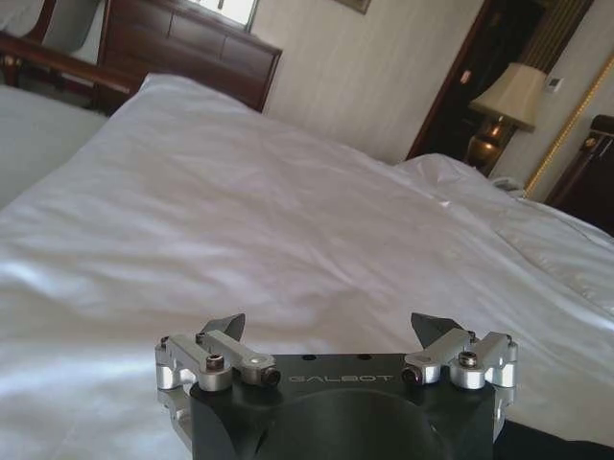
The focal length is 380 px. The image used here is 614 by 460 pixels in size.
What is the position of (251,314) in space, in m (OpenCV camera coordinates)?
(-0.054, 0.075, 0.359)

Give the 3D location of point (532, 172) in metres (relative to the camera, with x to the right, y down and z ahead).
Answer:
(1.393, -0.394, 2.342)

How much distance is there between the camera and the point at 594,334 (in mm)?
700

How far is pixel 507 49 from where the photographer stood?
10.533 ft

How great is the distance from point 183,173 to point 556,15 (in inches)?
114.52

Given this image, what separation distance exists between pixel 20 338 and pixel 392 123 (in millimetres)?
3669

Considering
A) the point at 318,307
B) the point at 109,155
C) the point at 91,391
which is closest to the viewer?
the point at 91,391

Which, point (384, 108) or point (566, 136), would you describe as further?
point (384, 108)

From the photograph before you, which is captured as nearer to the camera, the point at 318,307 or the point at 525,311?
the point at 318,307

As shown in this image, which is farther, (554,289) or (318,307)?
(554,289)

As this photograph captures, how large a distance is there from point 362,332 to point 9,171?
79.9 cm

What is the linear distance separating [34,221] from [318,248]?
33.7cm

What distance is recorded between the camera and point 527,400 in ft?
1.470

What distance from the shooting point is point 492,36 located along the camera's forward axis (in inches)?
126.70

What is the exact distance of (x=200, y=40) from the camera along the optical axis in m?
2.570

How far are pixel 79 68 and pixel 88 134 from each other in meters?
0.308

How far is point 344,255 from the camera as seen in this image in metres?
0.571

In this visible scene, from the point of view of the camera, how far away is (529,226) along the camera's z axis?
1.083m

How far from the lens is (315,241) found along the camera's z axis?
22.09 inches

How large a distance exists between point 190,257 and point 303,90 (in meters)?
3.178

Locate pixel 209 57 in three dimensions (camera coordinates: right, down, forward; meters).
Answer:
(-0.694, -1.246, 2.628)

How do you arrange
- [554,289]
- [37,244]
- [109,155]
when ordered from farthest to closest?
1. [554,289]
2. [109,155]
3. [37,244]

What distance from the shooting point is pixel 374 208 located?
33.45 inches
